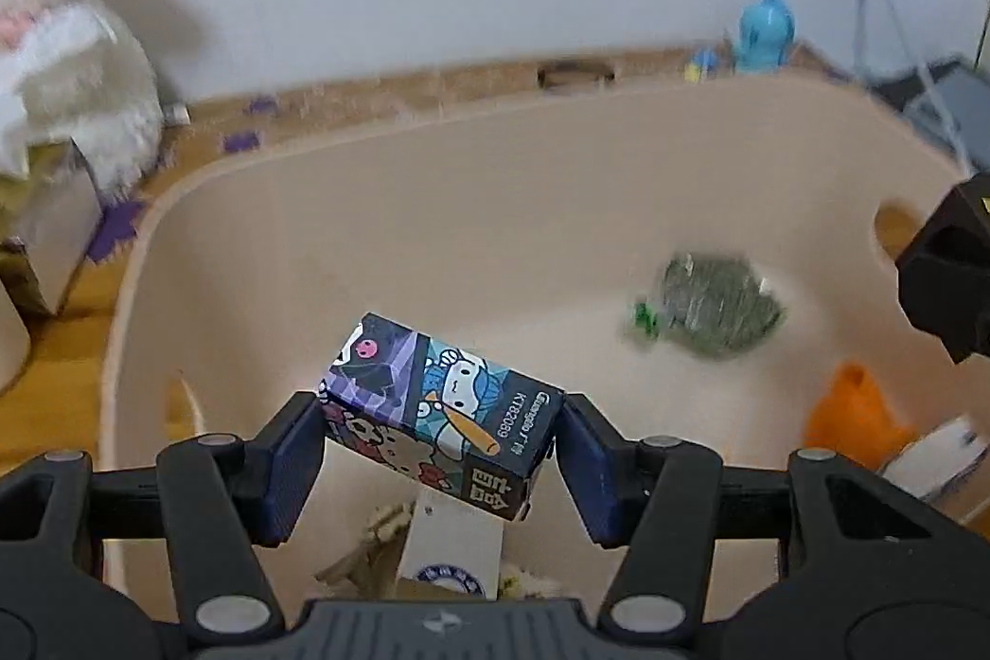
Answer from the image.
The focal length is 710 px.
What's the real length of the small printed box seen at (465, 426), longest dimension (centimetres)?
4.7 centimetres.
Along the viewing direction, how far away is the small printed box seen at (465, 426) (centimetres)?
13.7 centimetres.
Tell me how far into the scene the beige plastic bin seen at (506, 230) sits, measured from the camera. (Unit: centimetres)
28.8 centimetres.
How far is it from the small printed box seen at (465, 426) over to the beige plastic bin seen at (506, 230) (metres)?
0.158 metres.
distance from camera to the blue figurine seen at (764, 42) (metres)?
0.508 metres.
